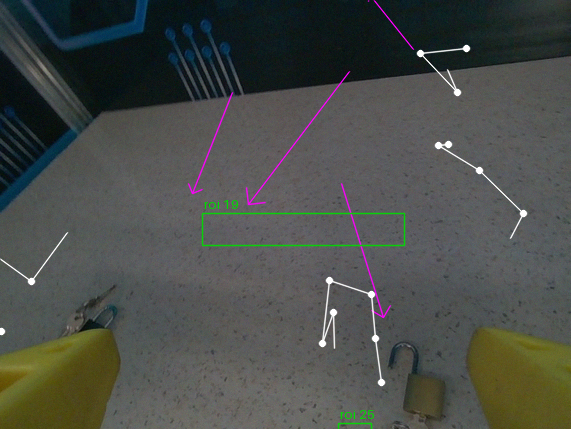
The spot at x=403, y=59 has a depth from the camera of 509 millimetres.
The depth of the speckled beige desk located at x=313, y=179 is 429 millimetres.
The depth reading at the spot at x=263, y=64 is 582 millimetres.
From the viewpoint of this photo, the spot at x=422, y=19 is 464 millimetres away.
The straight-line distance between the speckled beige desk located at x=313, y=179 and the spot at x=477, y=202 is 181 millimetres.
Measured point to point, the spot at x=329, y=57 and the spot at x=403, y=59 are 111 millimetres apart.
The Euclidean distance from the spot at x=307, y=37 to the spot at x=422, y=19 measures 164 millimetres.
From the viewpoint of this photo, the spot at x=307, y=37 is 527 millimetres away.
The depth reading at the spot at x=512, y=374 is 76 millimetres.
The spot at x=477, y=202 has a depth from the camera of 338 millimetres.
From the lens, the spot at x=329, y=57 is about 540 millimetres away.
